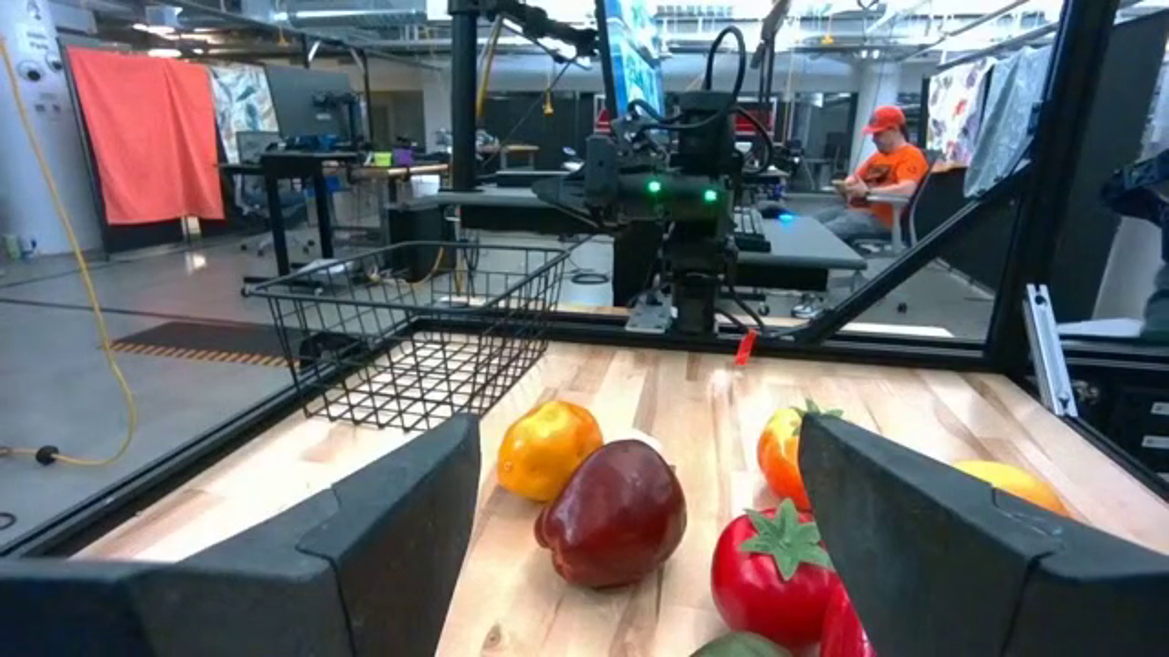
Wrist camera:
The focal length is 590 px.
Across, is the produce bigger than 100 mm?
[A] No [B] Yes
[A]
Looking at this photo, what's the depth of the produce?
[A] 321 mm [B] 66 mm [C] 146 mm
[A]
